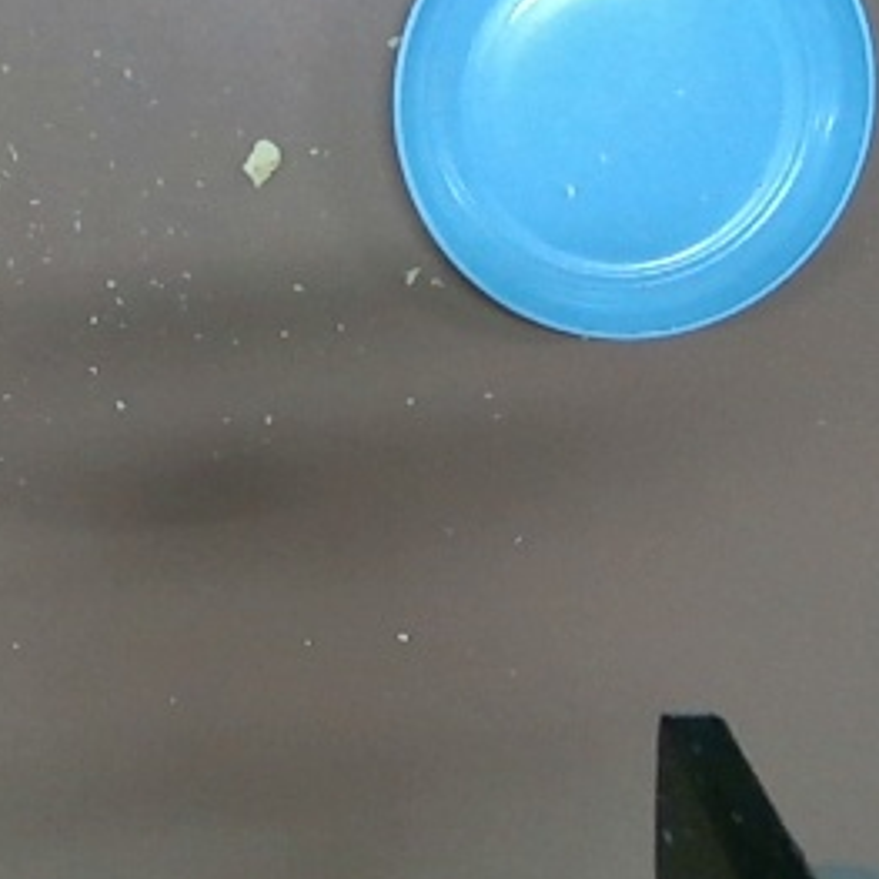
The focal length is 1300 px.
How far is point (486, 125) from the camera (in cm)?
54.1
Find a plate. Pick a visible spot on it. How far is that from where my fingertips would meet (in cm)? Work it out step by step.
Where the fingertips would meet: pixel (281, 741), depth ≈ 16.4 cm
Plate: pixel (636, 78), depth ≈ 54.1 cm
Forward = object depth − fingertip depth = 54.1 − 16.4 = 37.7 cm
Right of the fingertips ≈ 12.5 cm
Down from the fingertips ≈ -13.4 cm
Straight-line distance = √(forward² + right² + down²) = √(37.7² + 12.5² + (-13.4)²) = 41.9 cm
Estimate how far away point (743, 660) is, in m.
0.598
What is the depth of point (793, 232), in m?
0.545
